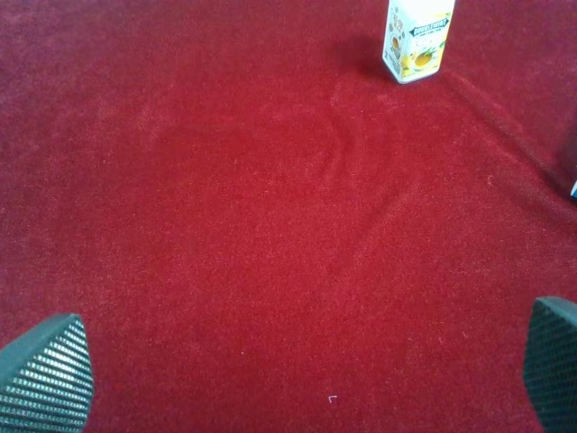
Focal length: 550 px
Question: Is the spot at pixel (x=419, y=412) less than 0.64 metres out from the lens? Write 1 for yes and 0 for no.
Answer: 1

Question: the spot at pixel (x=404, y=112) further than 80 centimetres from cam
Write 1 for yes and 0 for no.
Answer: 0

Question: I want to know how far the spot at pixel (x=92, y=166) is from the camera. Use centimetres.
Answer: Around 46.4 centimetres.

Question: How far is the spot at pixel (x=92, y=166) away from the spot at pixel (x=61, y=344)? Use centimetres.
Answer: I'd say 38.5 centimetres.

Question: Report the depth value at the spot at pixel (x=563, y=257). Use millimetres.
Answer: Estimated at 410 millimetres.

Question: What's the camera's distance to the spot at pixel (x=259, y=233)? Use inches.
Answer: 16.7 inches from the camera.

